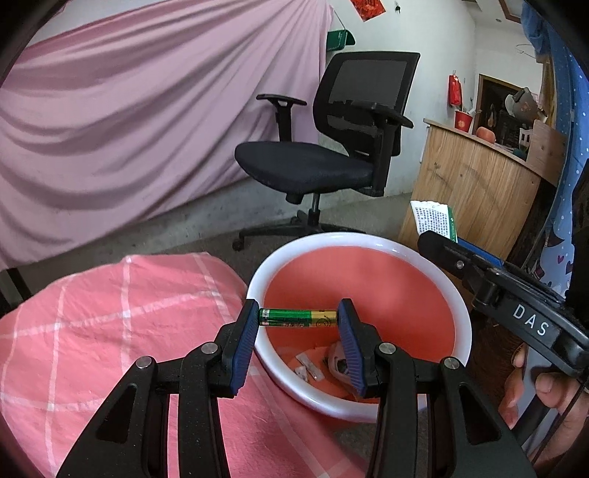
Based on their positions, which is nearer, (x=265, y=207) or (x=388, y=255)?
(x=388, y=255)

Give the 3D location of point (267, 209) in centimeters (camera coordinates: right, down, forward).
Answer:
(-15.5, -22.0, 126.3)

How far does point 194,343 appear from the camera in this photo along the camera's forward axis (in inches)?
6.47

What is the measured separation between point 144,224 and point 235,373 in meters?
1.084

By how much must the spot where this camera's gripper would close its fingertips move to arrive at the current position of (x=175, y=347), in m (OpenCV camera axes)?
(-0.100, 0.047, 0.026)

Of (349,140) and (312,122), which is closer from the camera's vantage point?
(349,140)

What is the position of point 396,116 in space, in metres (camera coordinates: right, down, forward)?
(0.257, -0.337, 0.463)

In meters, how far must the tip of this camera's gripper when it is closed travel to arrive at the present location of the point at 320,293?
0.237

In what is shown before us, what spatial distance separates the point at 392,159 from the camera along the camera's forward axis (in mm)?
1638

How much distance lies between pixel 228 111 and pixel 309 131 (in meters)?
0.402

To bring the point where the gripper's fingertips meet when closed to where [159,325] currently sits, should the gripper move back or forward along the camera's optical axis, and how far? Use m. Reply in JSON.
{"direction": "forward", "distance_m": 0.042}

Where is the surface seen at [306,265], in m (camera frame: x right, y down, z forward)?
(0.016, 0.025, 0.330)

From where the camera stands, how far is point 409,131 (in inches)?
62.05

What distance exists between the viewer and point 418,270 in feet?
1.013

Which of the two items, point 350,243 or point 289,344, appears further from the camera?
point 289,344

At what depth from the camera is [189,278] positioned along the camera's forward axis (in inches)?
9.39

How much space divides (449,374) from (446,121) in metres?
2.846

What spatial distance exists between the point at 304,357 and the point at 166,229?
0.891 meters

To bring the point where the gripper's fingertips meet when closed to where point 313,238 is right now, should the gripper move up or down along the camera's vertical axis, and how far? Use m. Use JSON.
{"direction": "up", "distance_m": 0.049}

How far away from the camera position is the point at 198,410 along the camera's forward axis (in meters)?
0.044

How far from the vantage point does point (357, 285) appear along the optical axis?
0.369 meters

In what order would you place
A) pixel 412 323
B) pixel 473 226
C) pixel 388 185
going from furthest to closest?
pixel 388 185, pixel 473 226, pixel 412 323

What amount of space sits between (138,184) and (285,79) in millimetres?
776

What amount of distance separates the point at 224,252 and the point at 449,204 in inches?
37.83

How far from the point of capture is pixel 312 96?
2.931 feet

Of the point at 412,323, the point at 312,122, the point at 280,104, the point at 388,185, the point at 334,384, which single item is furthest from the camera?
the point at 388,185

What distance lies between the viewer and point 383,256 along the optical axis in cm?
34.3
